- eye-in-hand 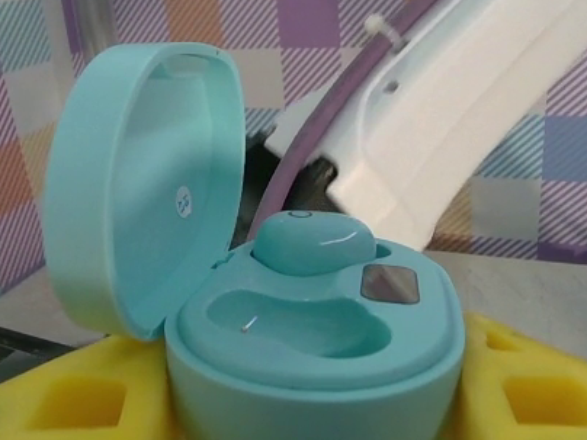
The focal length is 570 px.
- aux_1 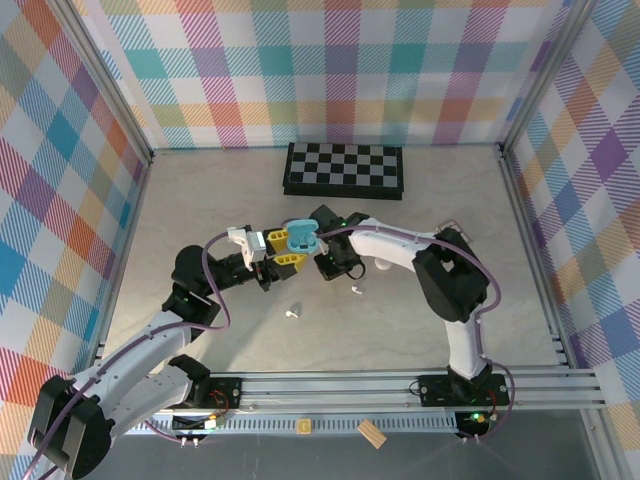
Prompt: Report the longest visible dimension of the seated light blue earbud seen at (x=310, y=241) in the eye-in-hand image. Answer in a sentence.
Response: At its longest, the seated light blue earbud seen at (x=310, y=241) in the eye-in-hand image measures roughly 0.019 meters.

